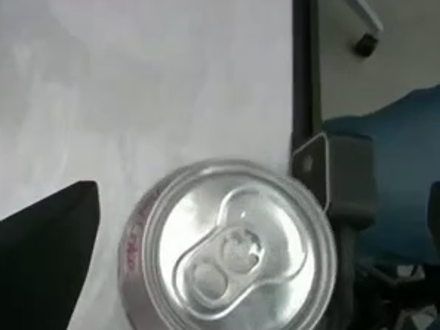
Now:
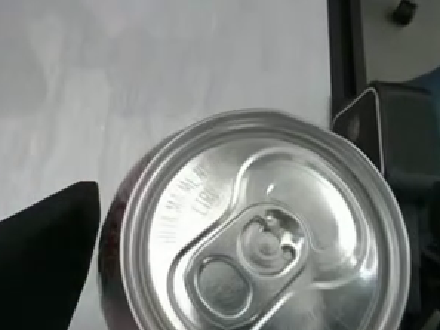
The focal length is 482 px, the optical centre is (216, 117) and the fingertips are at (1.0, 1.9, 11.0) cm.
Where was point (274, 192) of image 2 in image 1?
[246, 217]
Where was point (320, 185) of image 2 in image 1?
[278, 214]
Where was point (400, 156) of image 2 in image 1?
[343, 188]
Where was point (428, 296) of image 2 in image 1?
[374, 311]
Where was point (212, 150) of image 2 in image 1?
[204, 185]
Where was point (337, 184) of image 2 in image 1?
[290, 214]
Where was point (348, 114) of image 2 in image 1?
[304, 153]
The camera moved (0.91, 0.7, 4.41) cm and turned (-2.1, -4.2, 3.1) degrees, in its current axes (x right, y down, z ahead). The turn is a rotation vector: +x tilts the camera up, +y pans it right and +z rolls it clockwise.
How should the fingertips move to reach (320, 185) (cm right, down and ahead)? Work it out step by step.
Same point in image 1: (278, 214)
Lens distortion: small
With the camera's turn undone = (278, 214) rotated by (2.1, 4.2, -3.1) degrees = (319, 192)
Disparity in y = 192 - 185 = 7 px, too small to triangulate
Depth ~ 9.0 cm
Right of the camera = (x - centre x) * depth / focal length = (320 - 216) * 9.0 / 482 = 1.9 cm
Down from the camera = (y - centre y) * depth / focal length = (185 - 117) * 9.0 / 482 = 1.3 cm
From the fingertips = (right, down, depth) - fingertips = (1.9, 1.3, 9.0) - (1.0, 1.9, 11.0) = (0.9, -0.6, -2.0) cm
Would the fingertips close on that exact spot? maybe
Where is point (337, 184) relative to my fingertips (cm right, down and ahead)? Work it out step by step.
Same point in image 1: (290, 214)
Lens distortion: small
With the camera's turn undone = (290, 214) rotated by (2.1, 4.2, -3.1) degrees = (331, 192)
Disparity in y = 192 - 184 = 8 px, too small to triangulate
Depth ~ 9.0 cm
Right of the camera = (x - centre x) * depth / focal length = (337 - 216) * 9.0 / 482 = 2.3 cm
Down from the camera = (y - centre y) * depth / focal length = (184 - 117) * 9.0 / 482 = 1.3 cm
From the fingertips = (right, down, depth) - fingertips = (2.3, 1.3, 9.0) - (1.0, 1.9, 11.0) = (1.3, -0.6, -2.0) cm
Would the fingertips close on that exact spot? maybe
